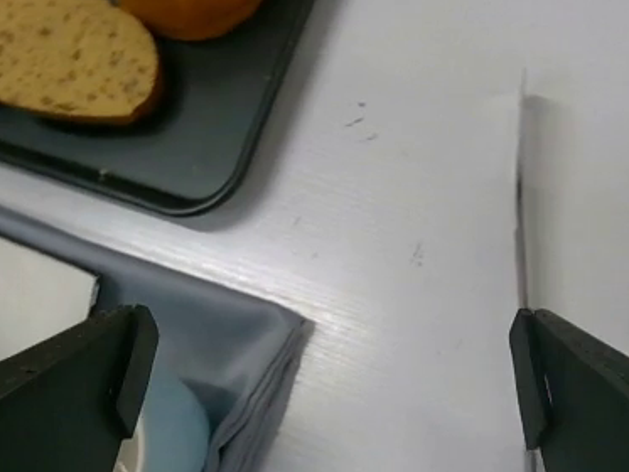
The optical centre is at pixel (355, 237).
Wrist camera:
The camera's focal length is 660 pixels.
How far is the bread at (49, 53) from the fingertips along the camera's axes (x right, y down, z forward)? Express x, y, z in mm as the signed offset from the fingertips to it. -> -174, -128, 238
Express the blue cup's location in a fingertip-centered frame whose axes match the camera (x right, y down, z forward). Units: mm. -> -75, 75, 128
